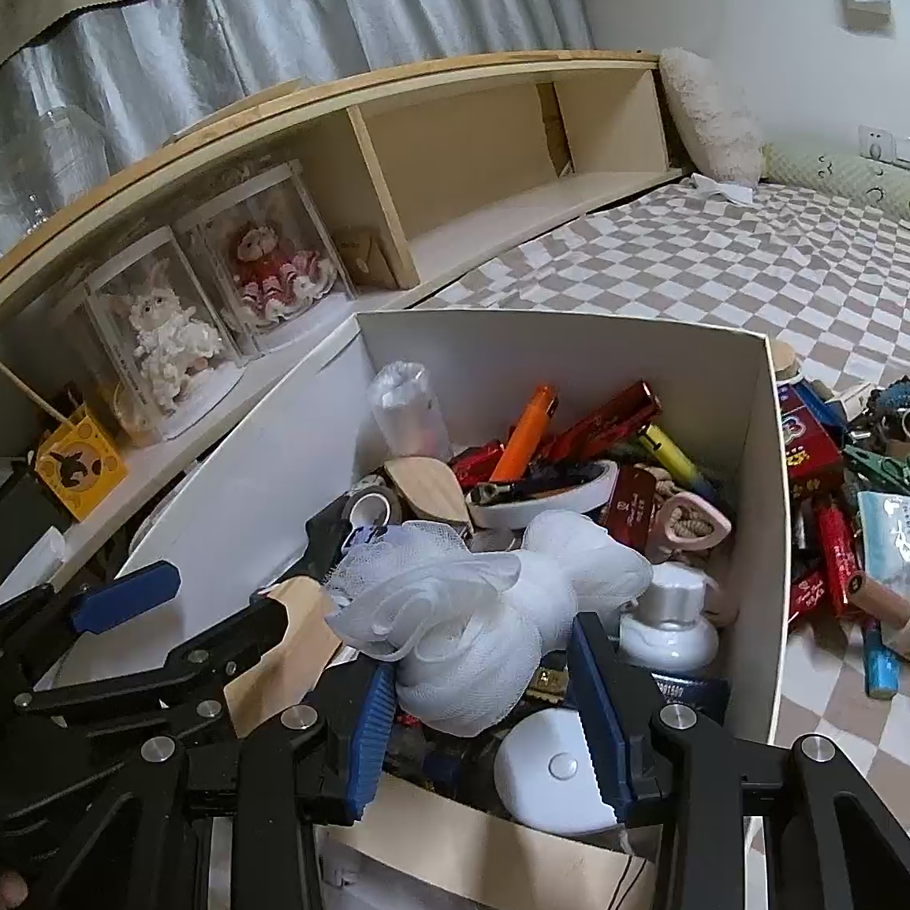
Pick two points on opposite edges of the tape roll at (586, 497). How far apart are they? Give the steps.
True span ≈ 7.8 cm
Edge pixels: (474, 524), (616, 479)
Span in the image = √((616 − 474)² + (524 − 479)²) = 149 px
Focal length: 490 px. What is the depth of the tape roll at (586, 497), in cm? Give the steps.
Depth = focal length × true span ÷ span in the image = 490 × 7.8 ÷ 149 = 25.7 cm
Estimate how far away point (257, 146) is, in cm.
40.1
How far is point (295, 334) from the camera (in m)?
0.541
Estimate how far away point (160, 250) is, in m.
0.399
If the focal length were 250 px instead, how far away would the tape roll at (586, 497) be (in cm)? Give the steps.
Depth = focal length × true span ÷ span in the image = 250 × 7.8 ÷ 149 = 13.1 cm
